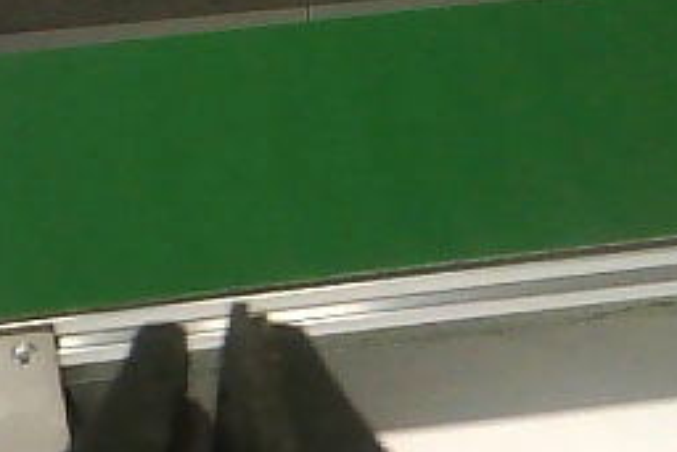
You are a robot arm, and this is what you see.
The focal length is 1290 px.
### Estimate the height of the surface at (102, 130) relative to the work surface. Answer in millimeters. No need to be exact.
Its height is 69 millimeters.

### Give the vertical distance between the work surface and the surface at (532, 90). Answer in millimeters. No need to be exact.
Its height is 70 millimeters.

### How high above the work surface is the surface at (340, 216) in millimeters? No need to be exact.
Its height is 69 millimeters.

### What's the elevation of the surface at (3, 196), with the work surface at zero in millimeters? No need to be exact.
It's 69 millimeters up.

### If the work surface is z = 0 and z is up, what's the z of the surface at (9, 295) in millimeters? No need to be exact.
It's 68 millimeters up.

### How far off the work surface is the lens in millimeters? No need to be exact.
The camera is at 330 millimeters.

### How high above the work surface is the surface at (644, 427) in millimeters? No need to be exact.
Its height is 0 millimeters.

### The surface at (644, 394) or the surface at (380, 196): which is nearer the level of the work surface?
It's the surface at (644, 394).

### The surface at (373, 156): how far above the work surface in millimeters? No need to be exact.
Its height is 69 millimeters.

